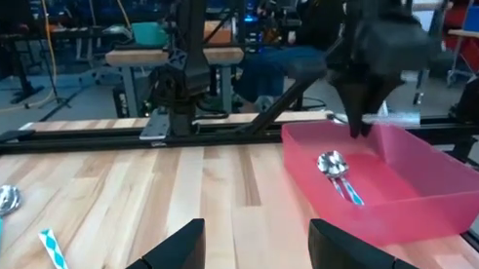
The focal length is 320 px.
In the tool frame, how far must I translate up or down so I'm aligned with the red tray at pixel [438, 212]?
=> 4.0 in down.
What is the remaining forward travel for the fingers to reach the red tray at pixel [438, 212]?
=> 8.8 in forward.
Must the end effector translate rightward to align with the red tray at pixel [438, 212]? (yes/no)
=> yes
